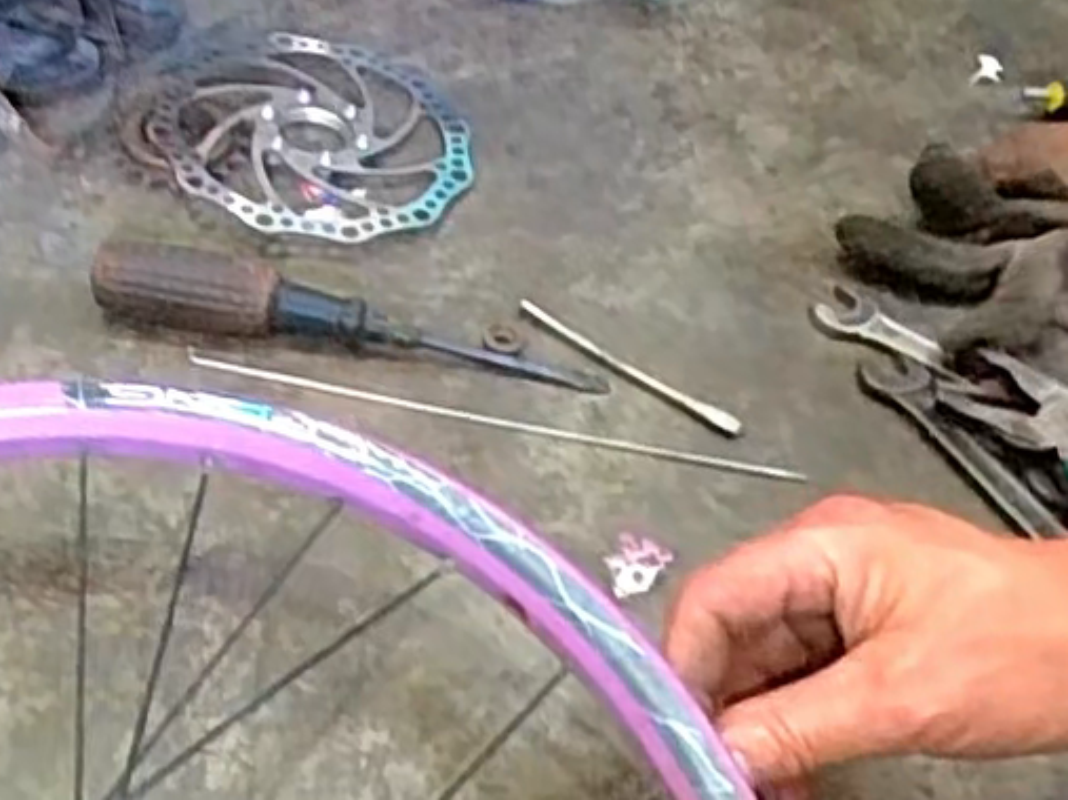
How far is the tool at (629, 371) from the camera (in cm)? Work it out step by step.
Opposite edges: (518, 307), (741, 433)
Actual size parallel to the image plane ≈ 10.8 cm
Size in the image = √((741 − 518)² + (433 − 307)²) = 256 px
Focal length ≈ 1300 px
Depth = focal length × actual size ÷ size in the image = 1300 × 10.8 ÷ 256 = 54.8 cm
